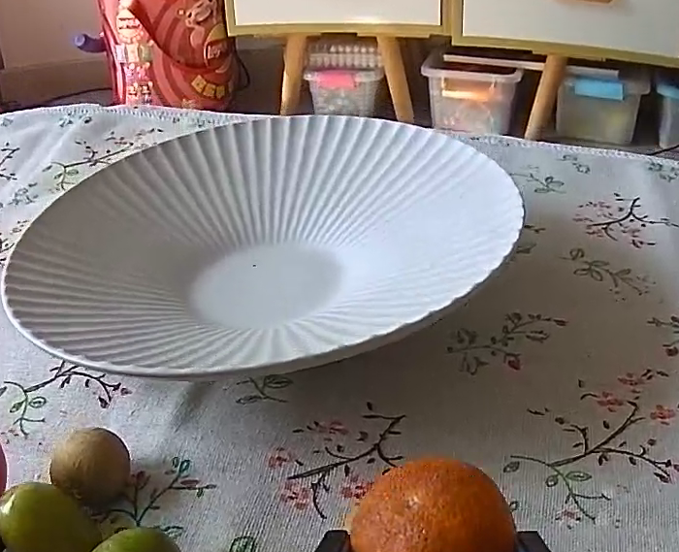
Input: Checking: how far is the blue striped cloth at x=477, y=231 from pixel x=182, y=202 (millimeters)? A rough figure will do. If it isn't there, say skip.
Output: skip
